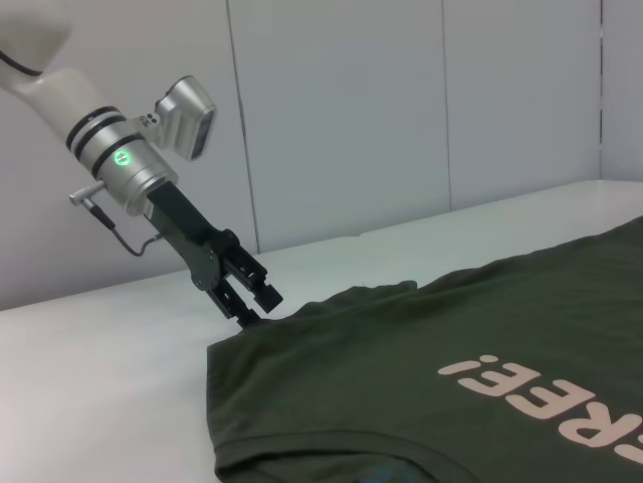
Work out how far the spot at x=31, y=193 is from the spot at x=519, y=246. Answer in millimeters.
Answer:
around 631 millimeters
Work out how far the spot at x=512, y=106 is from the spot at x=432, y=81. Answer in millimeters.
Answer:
around 191 millimeters
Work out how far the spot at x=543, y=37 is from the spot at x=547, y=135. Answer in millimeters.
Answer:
around 180 millimeters
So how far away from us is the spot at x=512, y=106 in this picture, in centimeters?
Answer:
around 113.5 centimeters
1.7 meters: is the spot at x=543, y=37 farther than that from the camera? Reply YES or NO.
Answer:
NO
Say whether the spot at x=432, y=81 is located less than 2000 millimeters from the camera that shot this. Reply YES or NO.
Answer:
YES
